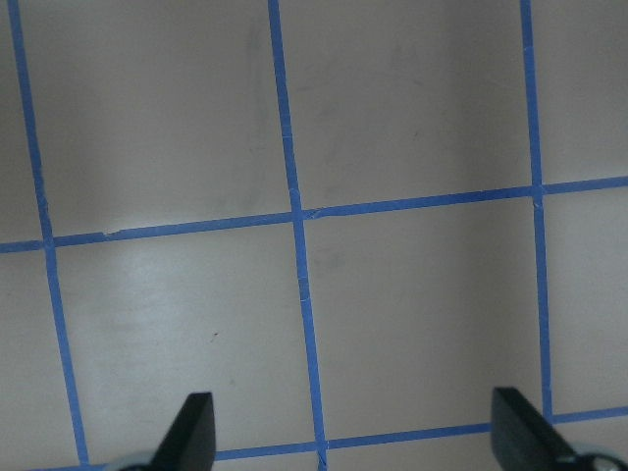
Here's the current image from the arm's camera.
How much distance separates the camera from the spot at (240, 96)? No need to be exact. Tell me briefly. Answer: Somewhere near 44 centimetres.
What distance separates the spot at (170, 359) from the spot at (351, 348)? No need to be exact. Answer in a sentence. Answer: That's roughly 18 centimetres.
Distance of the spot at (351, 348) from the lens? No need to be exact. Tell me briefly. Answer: Roughly 46 centimetres.
